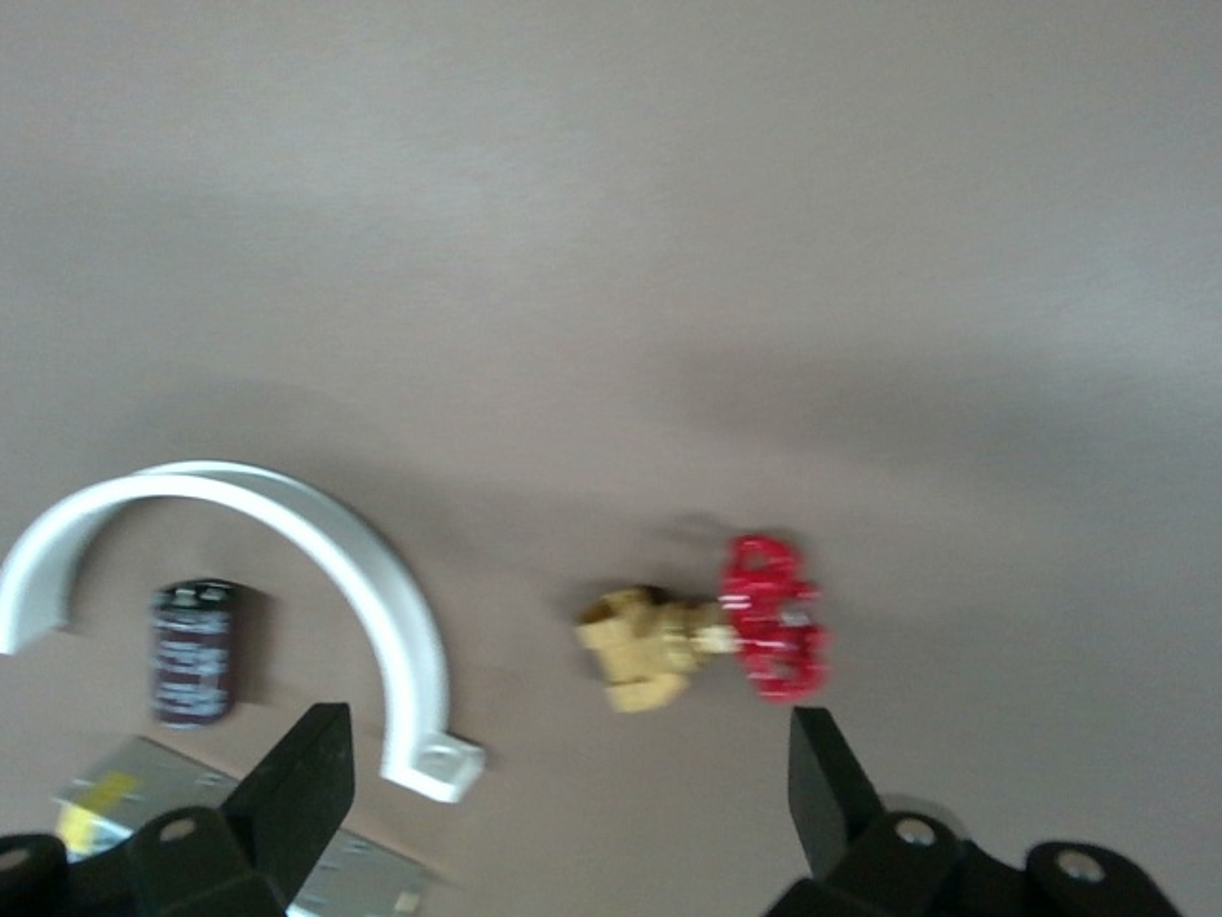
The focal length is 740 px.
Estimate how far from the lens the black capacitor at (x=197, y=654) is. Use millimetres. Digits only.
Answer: 255
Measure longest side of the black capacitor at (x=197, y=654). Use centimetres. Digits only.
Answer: 5.1
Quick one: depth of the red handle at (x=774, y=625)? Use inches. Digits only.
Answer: 8.4
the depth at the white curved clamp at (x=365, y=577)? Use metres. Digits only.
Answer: 0.243
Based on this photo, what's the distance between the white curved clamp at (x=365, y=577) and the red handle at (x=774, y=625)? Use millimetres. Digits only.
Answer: 132
